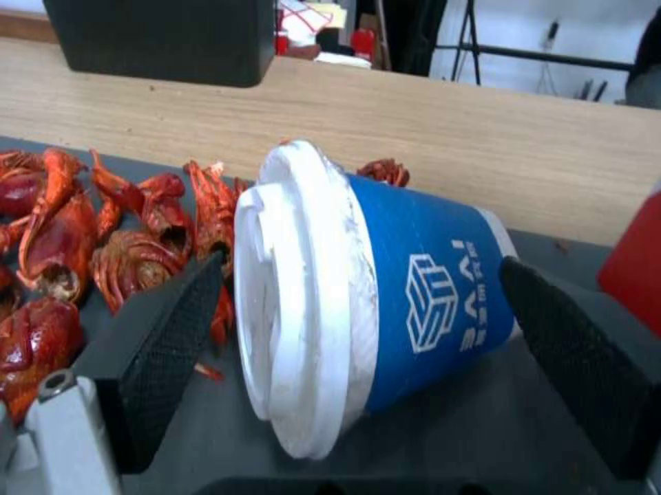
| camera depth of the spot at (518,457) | 0.14 m |
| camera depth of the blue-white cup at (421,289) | 0.12 m |
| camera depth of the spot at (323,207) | 0.10 m |
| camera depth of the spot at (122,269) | 0.17 m |
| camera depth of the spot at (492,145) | 0.31 m |
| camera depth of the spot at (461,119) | 0.35 m |
